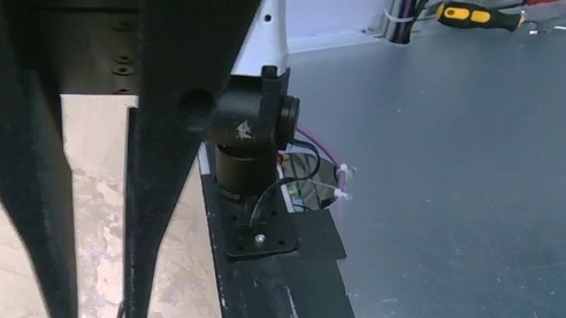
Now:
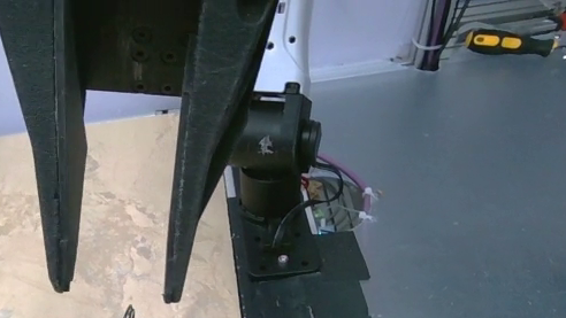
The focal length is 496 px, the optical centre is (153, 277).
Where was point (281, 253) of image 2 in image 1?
[258, 232]
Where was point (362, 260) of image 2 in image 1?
[339, 238]
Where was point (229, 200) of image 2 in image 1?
[203, 177]
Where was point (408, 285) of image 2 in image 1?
[384, 263]
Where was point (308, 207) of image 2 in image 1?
[284, 184]
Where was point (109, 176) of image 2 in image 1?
[79, 151]
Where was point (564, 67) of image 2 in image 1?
[530, 42]
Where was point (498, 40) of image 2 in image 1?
[468, 14]
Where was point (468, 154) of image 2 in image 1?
[440, 130]
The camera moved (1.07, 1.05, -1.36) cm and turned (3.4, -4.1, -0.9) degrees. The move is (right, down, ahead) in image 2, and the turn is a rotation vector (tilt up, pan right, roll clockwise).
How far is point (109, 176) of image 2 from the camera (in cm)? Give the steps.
Match in image 1: (79, 151)
Lens distortion: small
Corrected for the turn = (79, 151) rotated by (-3.4, 4.1, 0.9) degrees = (117, 182)
Disparity in x = 117 − 109 = 8 px, too small to triangulate
Depth ≈ 64.5 cm
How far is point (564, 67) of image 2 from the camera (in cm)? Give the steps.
Match in image 1: (530, 42)
Lens distortion: too large to triangulate
Depth ≈ 63.5 cm
